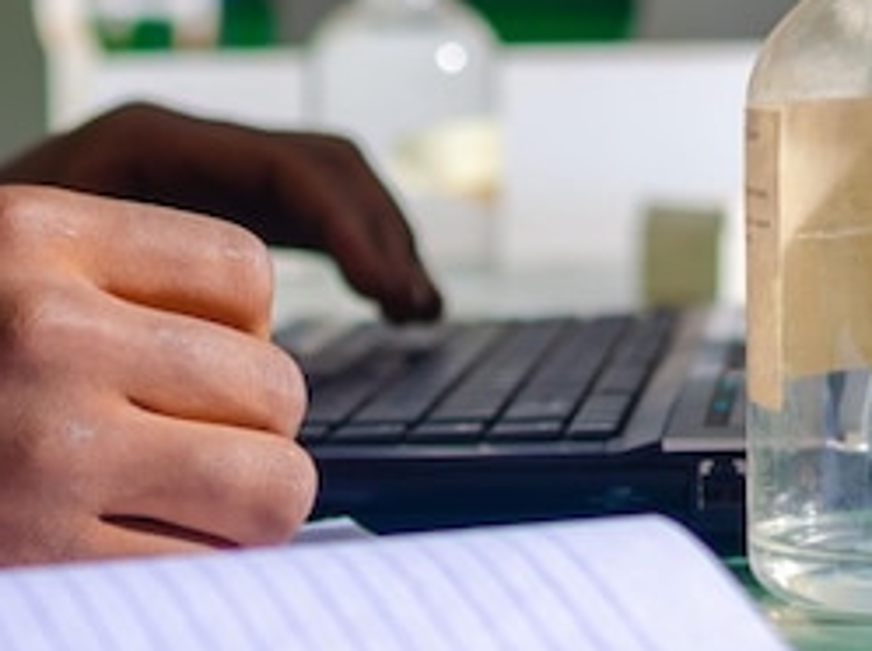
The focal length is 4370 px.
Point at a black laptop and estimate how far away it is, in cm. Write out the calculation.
Position in the image: (527, 418)
Opposite edges: (309, 414), (740, 421)
Apparent size = √((740 − 309)² + (421 − 414)²) = 431 px
Actual size ≈ 9.5 cm
Distance = focal length × actual size ÷ apparent size = 4370 × 9.5 ÷ 431 = 96.3 cm
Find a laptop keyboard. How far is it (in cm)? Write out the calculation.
Position in the image: (481, 379)
Opposite edges: (309, 393), (663, 355)
Apparent size = √((663 − 309)² + (393 − 355)²) = 356 px
Actual size ≈ 8.5 cm
Distance = focal length × actual size ÷ apparent size = 4370 × 8.5 ÷ 356 = 104.3 cm
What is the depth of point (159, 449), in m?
0.826
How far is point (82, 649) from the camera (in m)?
0.738
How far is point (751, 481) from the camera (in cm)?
89.5
